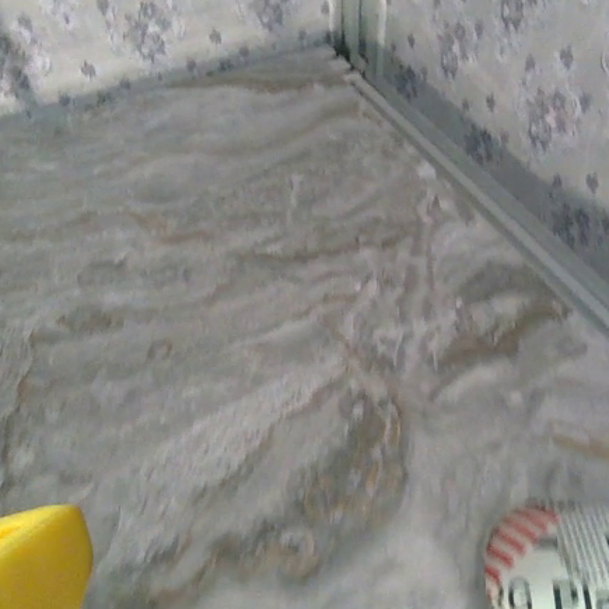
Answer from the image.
How far do I shift left or right to line up with the white printed label seen at (562,588)? In inches, please. Answer in a sentence.

Taken left-right from the claw, the white printed label seen at (562,588) is located 3.2 inches to the right.

The white printed label seen at (562,588): does the gripper go up or down in its camera picture to point straight at it? Answer in a sentence.

In the wrist camera image, pointing straight at the white printed label seen at (562,588) requires the gripper to move down.

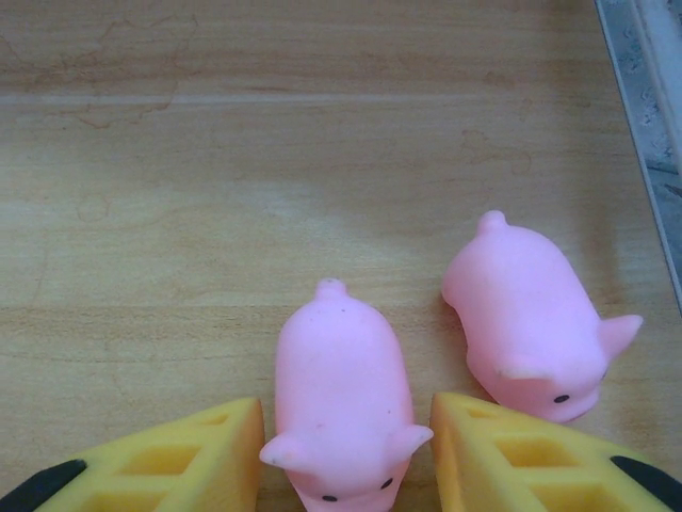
The pink pig seen at (341,363): does the gripper go up or down in its camera picture to point straight at it? Answer in a sentence.

In the wrist camera image, pointing straight at the pink pig seen at (341,363) requires the gripper to move up.

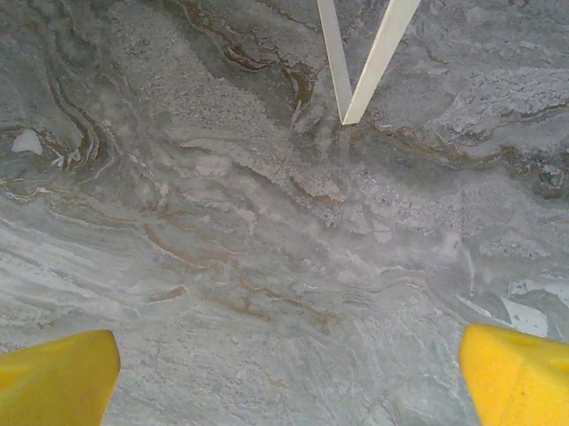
The white shelf leg seen at (380,52): does the gripper go up or down in its camera picture to point straight at it? Answer in a sentence.

In the wrist camera image, pointing straight at the white shelf leg seen at (380,52) requires the gripper to move up.

